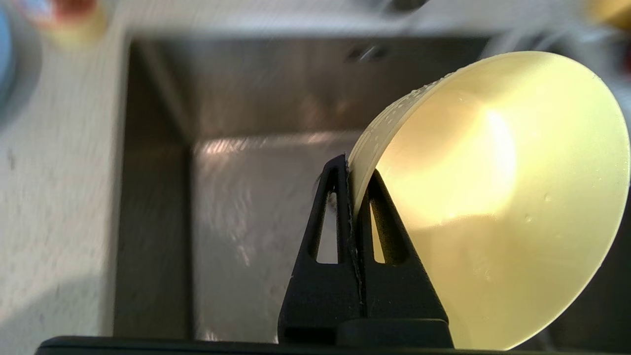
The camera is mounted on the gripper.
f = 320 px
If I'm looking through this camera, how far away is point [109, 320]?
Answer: ~19.8 centimeters
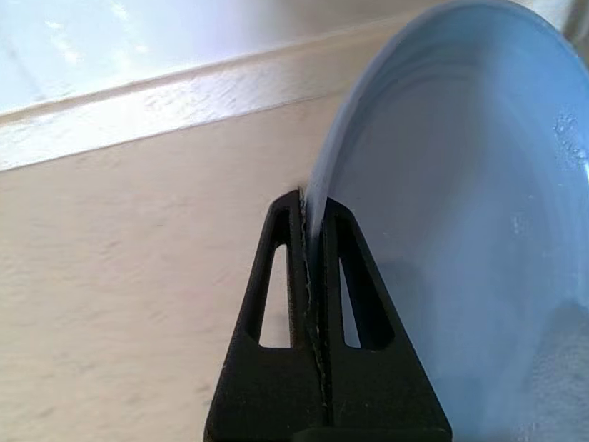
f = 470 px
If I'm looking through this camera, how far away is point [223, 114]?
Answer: ~39.8 centimeters
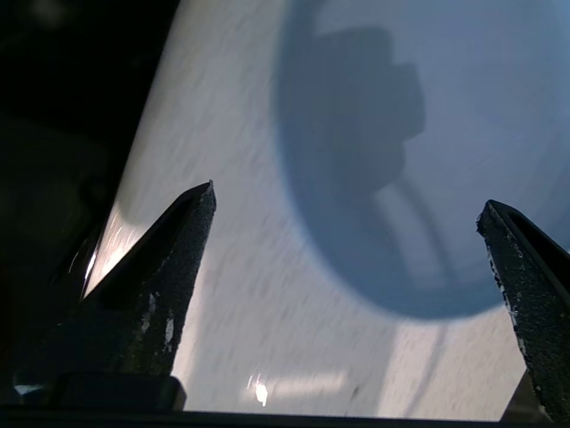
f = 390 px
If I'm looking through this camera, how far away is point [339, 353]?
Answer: ~20.7 centimeters
